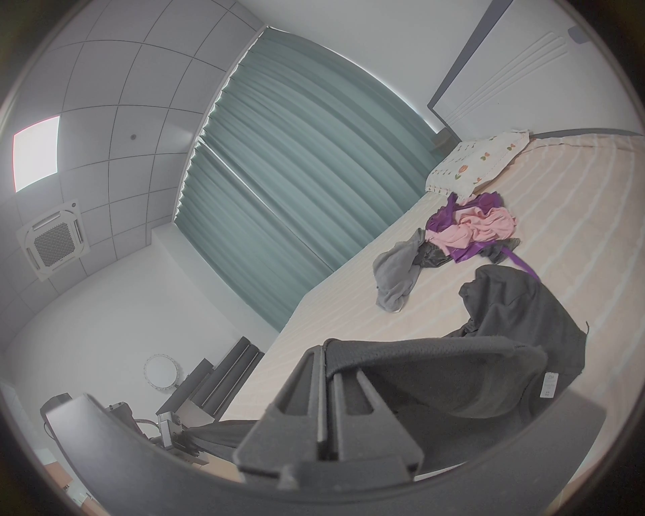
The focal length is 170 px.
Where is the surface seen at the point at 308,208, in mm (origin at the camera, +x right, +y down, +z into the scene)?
(-137, -520, 1784)

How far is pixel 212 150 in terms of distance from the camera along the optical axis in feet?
5.890

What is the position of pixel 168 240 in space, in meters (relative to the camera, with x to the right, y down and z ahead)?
(-2.611, -0.314, 2.366)

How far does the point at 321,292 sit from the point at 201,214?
2244mm

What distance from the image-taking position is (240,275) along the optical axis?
255.3cm

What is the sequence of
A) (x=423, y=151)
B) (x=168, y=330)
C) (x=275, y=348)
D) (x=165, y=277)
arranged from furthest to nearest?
(x=165, y=277), (x=168, y=330), (x=423, y=151), (x=275, y=348)

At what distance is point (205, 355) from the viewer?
2.083 m

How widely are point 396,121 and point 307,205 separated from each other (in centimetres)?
117.0

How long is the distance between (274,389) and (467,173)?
121.4 cm

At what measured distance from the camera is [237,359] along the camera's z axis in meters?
2.147

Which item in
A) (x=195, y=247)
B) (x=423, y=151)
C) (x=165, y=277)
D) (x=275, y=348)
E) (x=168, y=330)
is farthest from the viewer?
(x=195, y=247)

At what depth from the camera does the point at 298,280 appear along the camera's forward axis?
2.241 m

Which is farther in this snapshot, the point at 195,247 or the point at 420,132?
the point at 195,247

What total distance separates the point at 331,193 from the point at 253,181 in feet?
3.061

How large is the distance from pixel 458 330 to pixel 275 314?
108.35 inches

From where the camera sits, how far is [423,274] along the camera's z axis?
1.671ft

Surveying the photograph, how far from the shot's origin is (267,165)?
5.566 ft

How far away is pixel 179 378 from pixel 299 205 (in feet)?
9.185

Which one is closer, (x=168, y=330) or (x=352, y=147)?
(x=352, y=147)

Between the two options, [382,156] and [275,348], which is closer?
[275,348]

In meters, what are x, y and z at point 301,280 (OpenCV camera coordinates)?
(-0.268, 0.282, 2.226)

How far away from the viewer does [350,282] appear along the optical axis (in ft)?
3.390

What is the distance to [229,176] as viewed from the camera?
188.8 cm
